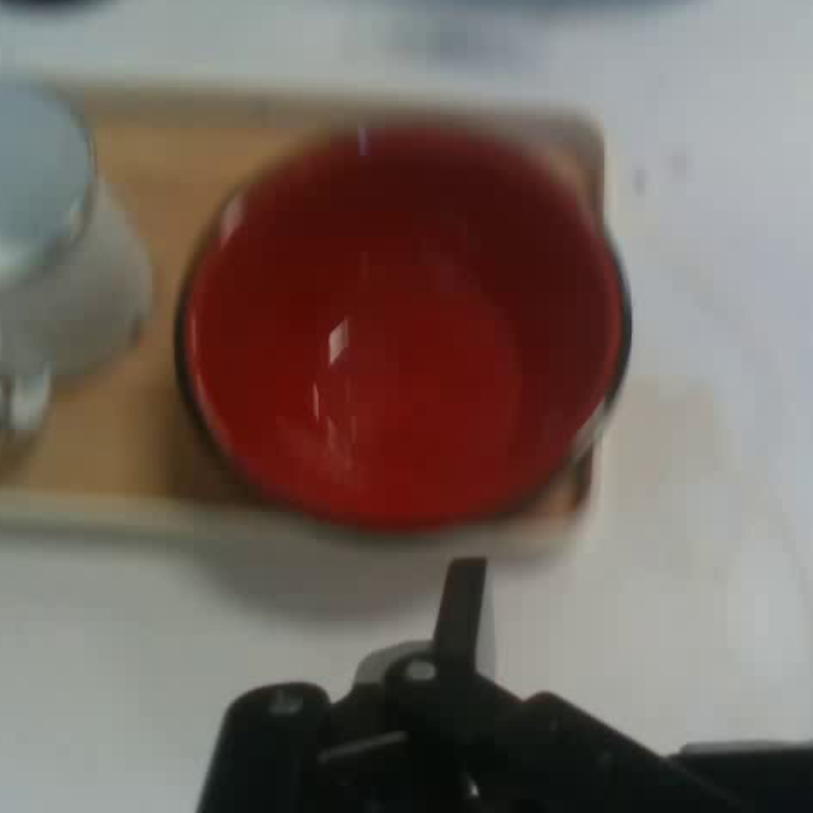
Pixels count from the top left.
Between the mug at (35,250) and the tray at (139,445), the object deeper in the scene is the tray.
The width of the red bowl at (403,326) is 149 millimeters.
The camera's distance to the red bowl at (403,326) comes out to 392 millimeters.
